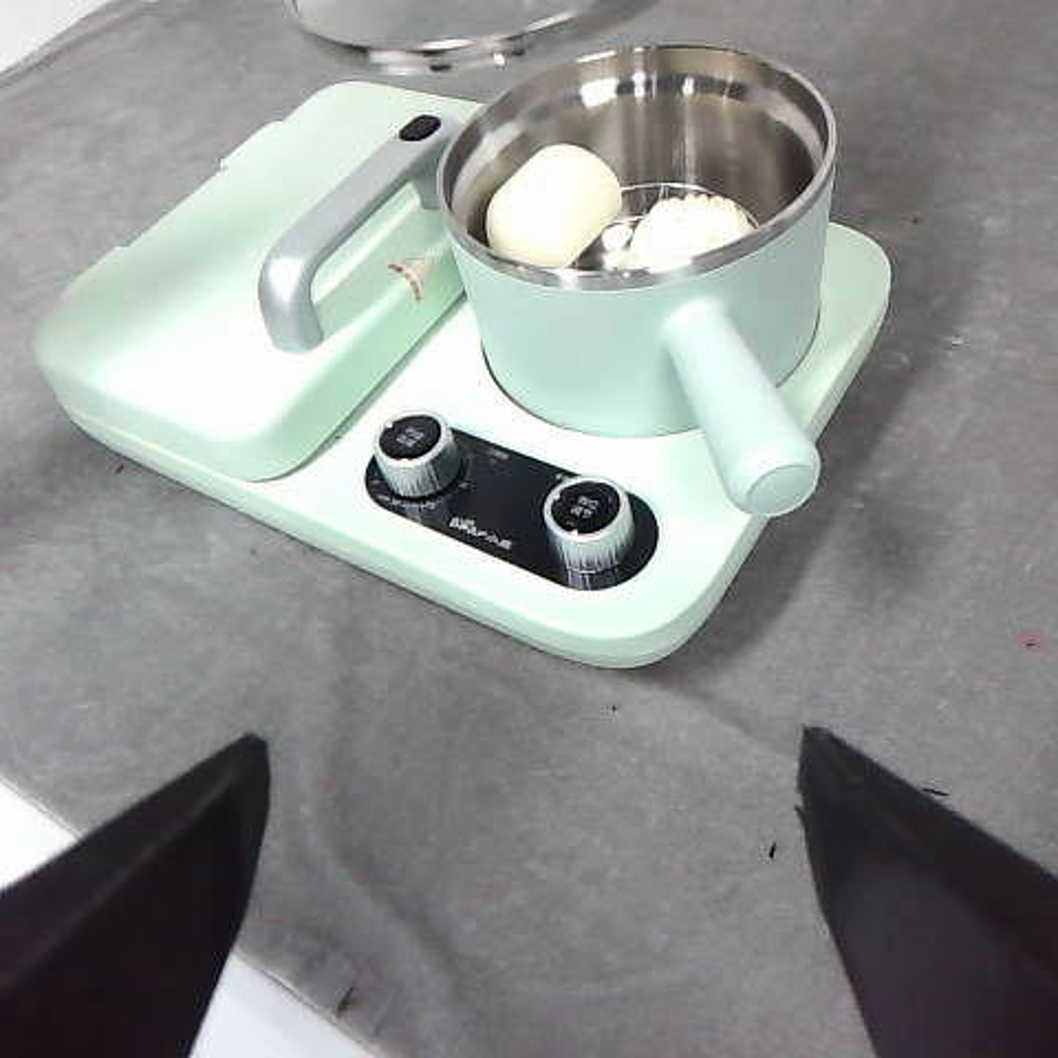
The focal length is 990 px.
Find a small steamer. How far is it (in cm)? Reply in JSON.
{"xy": [635, 331], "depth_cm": 36.9}
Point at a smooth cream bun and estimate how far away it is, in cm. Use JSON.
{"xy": [554, 206], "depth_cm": 41.8}
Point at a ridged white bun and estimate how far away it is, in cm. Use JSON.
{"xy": [691, 228], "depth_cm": 39.6}
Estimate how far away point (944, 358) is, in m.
0.49
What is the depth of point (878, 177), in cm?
59.1
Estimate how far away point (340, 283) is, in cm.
44.1
